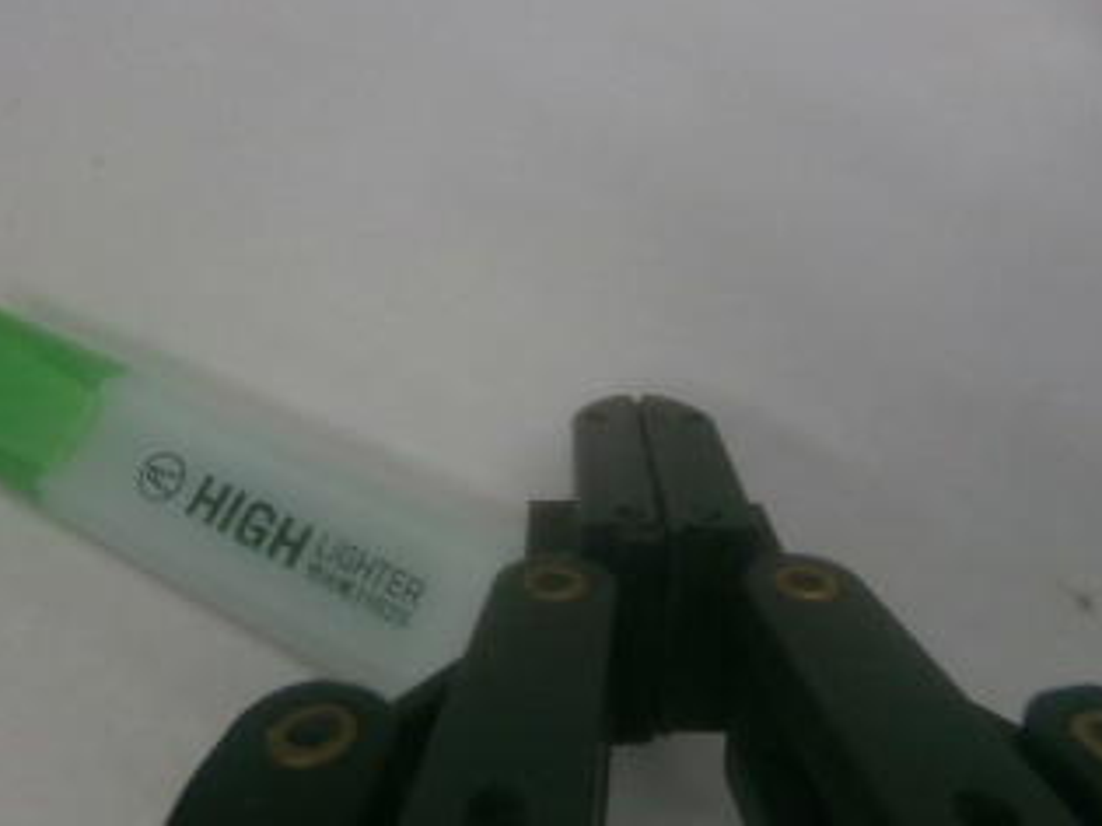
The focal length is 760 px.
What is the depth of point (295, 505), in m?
0.102
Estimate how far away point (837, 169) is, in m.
0.127
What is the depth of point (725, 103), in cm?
13.3
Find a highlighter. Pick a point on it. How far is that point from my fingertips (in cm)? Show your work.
Where the fingertips would meet: pixel (625, 464), depth ≈ 11.2 cm
Highlighter: pixel (348, 565), depth ≈ 10.0 cm
Forward = object depth − fingertip depth = 10.0 − 11.2 = -1.2 cm
Right of the fingertips ≈ -3.7 cm
Down from the fingertips ≈ 1.2 cm
Straight-line distance = √(forward² + right² + down²) = √((-1.2)² + (-3.7)² + 1.2²) = 4.1 cm
